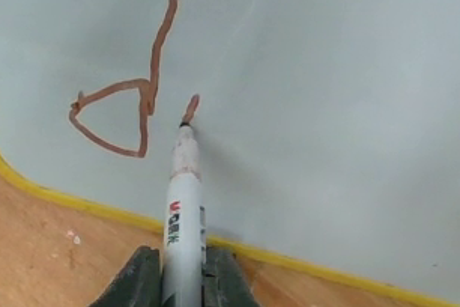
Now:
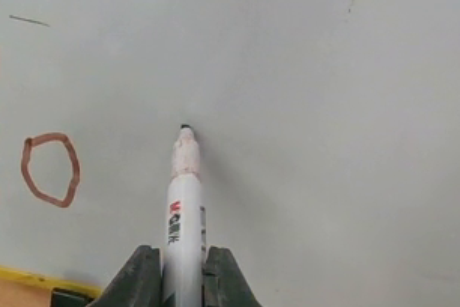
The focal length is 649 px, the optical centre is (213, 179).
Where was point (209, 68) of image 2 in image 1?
[426, 41]
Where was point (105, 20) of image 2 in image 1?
out of view
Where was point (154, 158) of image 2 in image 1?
[334, 129]
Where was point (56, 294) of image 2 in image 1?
hidden
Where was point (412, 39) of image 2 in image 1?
out of view
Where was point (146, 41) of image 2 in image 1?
[358, 4]
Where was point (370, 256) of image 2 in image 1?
out of view
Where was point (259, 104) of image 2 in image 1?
out of view
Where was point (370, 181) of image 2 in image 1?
out of view
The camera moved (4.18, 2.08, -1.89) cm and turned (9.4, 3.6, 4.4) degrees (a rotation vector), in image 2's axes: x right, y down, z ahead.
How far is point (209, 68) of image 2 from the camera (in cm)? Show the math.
Match in image 1: (426, 41)
Lens distortion: small
Corrected for the turn = (426, 41) rotated by (-9.4, -3.6, -4.4) degrees = (371, 137)
Shift in x = 371 − 209 = 162 px
Pixels from centre = 371 − 213 = 158 px
Depth = (focal length × move right − pixels from centre × move ahead) / shift = (649 × 4.18 − 158 × (-1.89)) / 162 = (2712.82 − (-298.62)) / 162 = 3011.44 / 162 = 18.6 cm
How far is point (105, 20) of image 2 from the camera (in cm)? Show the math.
Match in image 1: out of view, so can't triangulate
Estimated depth ≈ 18.1 cm
